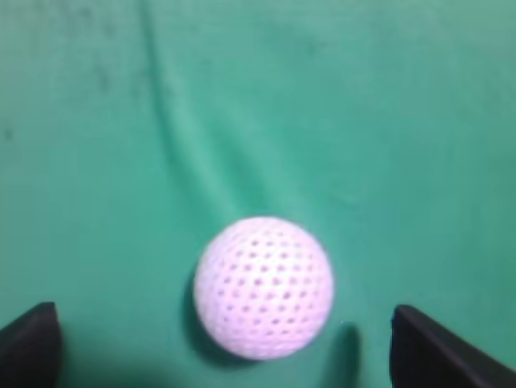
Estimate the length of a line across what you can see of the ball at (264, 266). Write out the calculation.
Actual span: about 3.9 cm
Edge pixels: (264, 216), (264, 359)
Apparent span = 359 - 216 = 143 px
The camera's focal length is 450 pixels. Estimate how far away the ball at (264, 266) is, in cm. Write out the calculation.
Distance = focal length * actual span / apparent span = 450 * 3.9 / 143 = 12.3 cm
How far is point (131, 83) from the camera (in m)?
0.14
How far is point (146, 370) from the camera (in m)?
0.16
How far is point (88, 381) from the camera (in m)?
0.16
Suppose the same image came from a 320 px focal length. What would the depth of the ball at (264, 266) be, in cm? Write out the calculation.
Distance = focal length * actual span / apparent span = 320 * 3.9 / 143 = 8.7 cm
